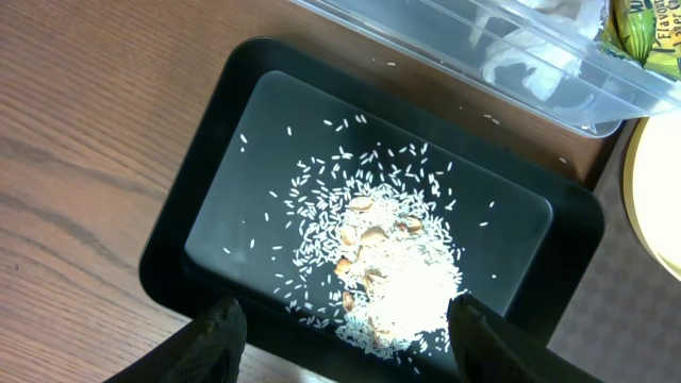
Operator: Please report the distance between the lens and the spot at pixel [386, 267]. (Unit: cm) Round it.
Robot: Roughly 26 cm
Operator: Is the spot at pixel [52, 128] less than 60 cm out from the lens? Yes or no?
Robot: Yes
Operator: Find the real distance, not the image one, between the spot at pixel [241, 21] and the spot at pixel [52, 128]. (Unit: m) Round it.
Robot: Roughly 0.16 m
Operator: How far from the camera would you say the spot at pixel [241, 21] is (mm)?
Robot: Roughly 252 mm
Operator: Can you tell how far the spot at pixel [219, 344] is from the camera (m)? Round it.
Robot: Roughly 0.08 m
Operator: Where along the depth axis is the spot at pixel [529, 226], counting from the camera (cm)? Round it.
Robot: Roughly 27 cm
